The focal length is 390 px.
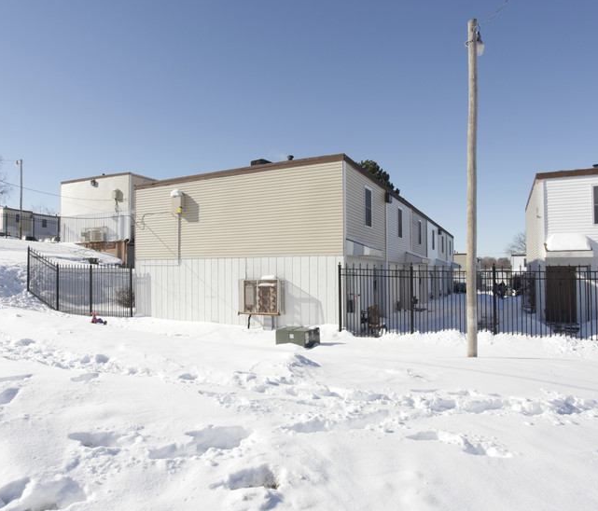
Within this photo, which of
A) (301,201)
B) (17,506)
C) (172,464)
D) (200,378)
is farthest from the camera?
(301,201)

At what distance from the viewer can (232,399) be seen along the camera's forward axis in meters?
4.60

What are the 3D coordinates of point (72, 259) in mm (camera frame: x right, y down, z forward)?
(-13442, 243, 23312)

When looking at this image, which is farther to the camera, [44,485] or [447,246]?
[447,246]

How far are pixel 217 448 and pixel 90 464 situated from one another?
1.01 m

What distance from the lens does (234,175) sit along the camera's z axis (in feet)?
49.2

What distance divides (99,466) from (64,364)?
387cm

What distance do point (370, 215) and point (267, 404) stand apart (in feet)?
40.7

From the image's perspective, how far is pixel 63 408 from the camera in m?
4.01

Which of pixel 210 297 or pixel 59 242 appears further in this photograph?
pixel 59 242

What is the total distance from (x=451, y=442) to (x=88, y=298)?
62.0 feet

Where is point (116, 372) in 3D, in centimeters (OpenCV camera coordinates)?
(-278, 178, 599)

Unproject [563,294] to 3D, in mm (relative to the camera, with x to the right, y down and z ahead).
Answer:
(10201, 1487, 15161)

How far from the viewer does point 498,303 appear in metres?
25.7

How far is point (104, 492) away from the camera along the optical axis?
2.76m

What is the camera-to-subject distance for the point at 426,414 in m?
4.50

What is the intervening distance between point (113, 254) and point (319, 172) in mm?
22932

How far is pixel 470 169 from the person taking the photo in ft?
29.0

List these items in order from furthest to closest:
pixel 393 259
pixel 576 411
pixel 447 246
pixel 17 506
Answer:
pixel 447 246
pixel 393 259
pixel 576 411
pixel 17 506

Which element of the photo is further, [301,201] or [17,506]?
[301,201]

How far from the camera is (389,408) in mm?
4611

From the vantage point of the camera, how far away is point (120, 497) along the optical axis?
8.93 ft

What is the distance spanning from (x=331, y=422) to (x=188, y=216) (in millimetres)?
13304
